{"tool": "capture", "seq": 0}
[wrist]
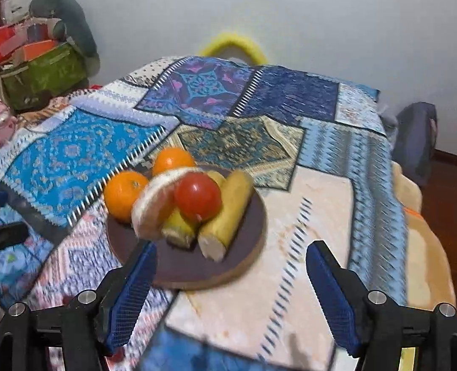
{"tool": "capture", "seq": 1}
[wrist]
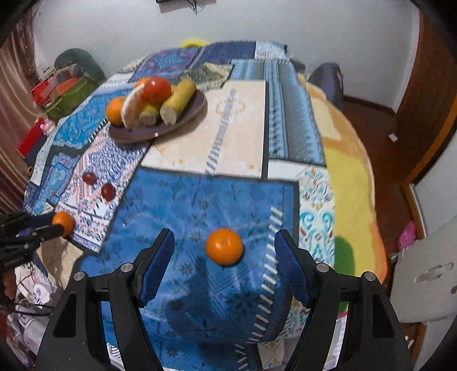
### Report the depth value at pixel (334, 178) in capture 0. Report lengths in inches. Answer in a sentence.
From where the picture was taken, pixel (334, 178) in capture 0 is about 15in away.

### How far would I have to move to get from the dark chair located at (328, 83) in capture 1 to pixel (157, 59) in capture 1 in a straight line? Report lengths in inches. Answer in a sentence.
Measured point to point, the dark chair located at (328, 83) in capture 1 and pixel (157, 59) in capture 1 are 46in apart.

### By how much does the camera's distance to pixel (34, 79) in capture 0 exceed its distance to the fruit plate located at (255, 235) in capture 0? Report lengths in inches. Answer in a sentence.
Along the depth axis, pixel (34, 79) in capture 0 lies beyond the fruit plate located at (255, 235) in capture 0 by 31in.

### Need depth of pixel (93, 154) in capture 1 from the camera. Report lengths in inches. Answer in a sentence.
The camera is separated from pixel (93, 154) in capture 1 by 11in.

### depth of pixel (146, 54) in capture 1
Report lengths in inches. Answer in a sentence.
Pixel (146, 54) in capture 1 lies at roughly 41in from the camera.

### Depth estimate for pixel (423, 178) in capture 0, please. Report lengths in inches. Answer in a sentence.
The range from the camera to pixel (423, 178) in capture 0 is 43in.

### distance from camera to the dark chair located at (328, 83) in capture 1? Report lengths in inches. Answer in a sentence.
The range from the camera to the dark chair located at (328, 83) in capture 1 is 37in.

